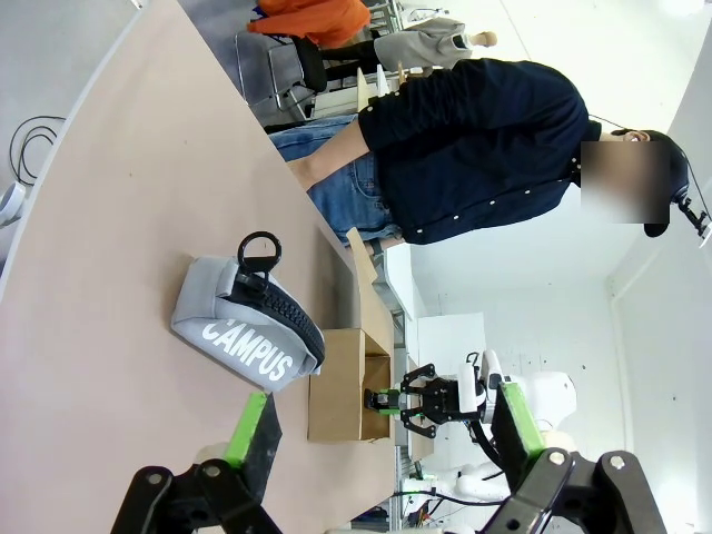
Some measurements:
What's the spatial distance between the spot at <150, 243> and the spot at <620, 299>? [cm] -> 369.8 cm
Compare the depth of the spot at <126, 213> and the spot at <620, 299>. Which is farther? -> the spot at <620, 299>
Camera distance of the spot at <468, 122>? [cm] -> 72.8 cm
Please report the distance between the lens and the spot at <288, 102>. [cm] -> 238.4 cm
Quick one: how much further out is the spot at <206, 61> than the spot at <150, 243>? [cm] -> 8.9 cm
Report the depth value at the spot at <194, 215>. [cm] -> 39.1 cm
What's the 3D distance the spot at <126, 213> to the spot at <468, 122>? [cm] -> 64.2 cm
